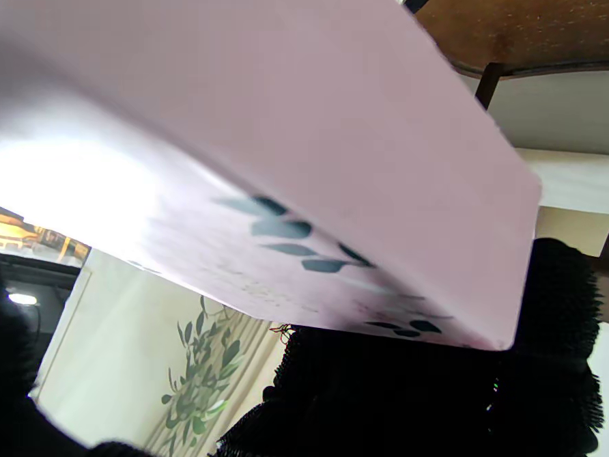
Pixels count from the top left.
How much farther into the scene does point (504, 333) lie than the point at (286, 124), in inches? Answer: approx. 1.0 in
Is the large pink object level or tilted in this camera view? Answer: It is tilted, with its long edge sloping down from left to right.
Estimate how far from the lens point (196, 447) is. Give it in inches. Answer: approx. 28.2 in
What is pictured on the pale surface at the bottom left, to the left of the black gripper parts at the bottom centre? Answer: A leafy green plant
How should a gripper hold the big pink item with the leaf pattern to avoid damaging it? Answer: Grip it gently but firmly by its sides, without squeezing hard enough to dent it or scuff the printed surface.
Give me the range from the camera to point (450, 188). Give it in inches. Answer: approx. 2.6 in
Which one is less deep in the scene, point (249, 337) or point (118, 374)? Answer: point (249, 337)
